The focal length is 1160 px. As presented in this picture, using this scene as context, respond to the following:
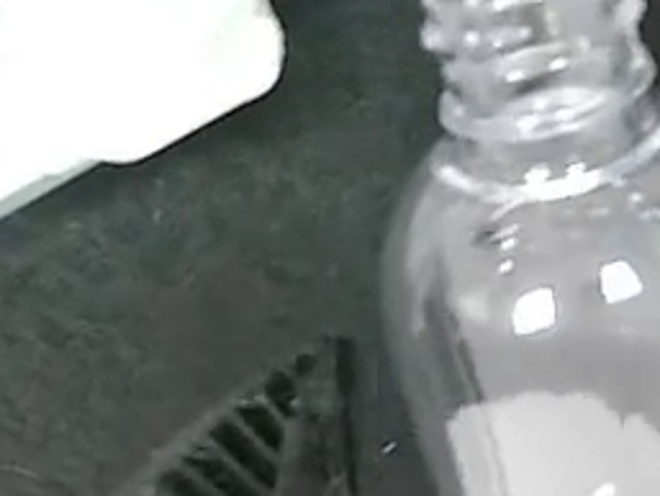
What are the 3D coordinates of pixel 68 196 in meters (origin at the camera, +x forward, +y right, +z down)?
(0.144, -0.031, -0.006)

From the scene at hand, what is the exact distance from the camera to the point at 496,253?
0.365 feet

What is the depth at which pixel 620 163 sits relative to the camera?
10.7cm

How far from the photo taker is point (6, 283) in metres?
0.151

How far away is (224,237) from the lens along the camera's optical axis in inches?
5.66

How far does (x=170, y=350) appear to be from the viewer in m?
0.153

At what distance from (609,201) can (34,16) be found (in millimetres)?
60

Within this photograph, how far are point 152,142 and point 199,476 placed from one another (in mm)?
37

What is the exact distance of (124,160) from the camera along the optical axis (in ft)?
0.461

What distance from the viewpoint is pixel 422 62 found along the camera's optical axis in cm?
12.9

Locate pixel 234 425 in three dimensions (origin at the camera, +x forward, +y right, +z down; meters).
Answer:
(0.116, -0.009, 0.017)

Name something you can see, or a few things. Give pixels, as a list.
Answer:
- clear uncapped bottle (602, 489)

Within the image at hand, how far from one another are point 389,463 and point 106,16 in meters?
0.071

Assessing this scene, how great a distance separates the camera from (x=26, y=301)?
15.2 centimetres
